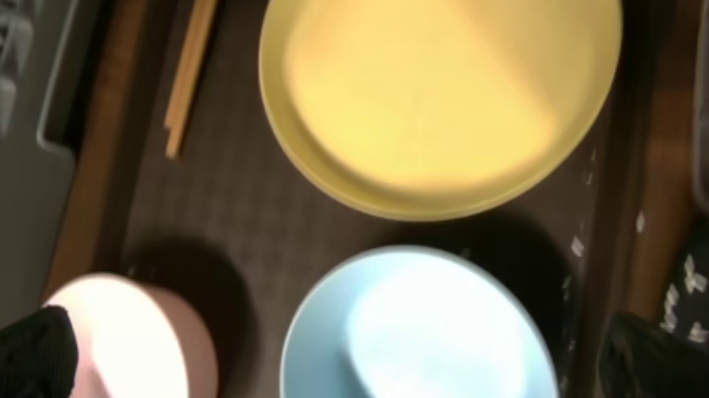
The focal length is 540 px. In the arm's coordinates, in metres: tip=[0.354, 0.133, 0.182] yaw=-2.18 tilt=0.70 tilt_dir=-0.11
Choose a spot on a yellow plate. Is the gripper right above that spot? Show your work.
Yellow plate: pixel (440, 50)
Going straight down, the gripper lands at: (467, 294)
Offset right in the picture ≈ -0.012 m
Offset up in the picture ≈ 0.127 m
Picture right, in the arm's axes = (cos(yaw), sin(yaw)) = (cos(-2.18), sin(-2.18)) = (-0.572, -0.820)
Picture up, in the arm's axes = (-sin(yaw), cos(yaw)) = (0.820, -0.572)
Move = offset right × picture right + offset up × picture up = -0.012 × (-0.572, -0.820) + 0.127 × (0.820, -0.572) = (0.111, -0.063) m
Target = tip + move = (0.354, 0.133) + (0.111, -0.063) = (0.465, 0.070) m
Length of the move = √(0.111² + (-0.063)²) = 0.128 m
Lined up (within 0.02 m)? 0.128 ≥ 0.02, so no
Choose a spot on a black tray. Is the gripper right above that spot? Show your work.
Black tray: pixel (239, 234)
Going straight down, the gripper lands at: (467, 294)
Offset right in the picture ≈ -0.134 m
Offset up in the picture ≈ 0.030 m
Picture right, in the arm's axes = (cos(yaw), sin(yaw)) = (cos(-2.18), sin(-2.18)) = (-0.572, -0.820)
Picture up, in the arm's axes = (-sin(yaw), cos(yaw)) = (0.820, -0.572)
Move = offset right × picture right + offset up × picture up = -0.134 × (-0.572, -0.820) + 0.030 × (0.820, -0.572) = (0.101, 0.093) m
Target = tip + move = (0.354, 0.133) + (0.101, 0.093) = (0.455, 0.226) m
Length of the move = √(0.101² + 0.093²) = 0.137 m
Lined up (within 0.02 m)? 0.137 ≥ 0.02, so no
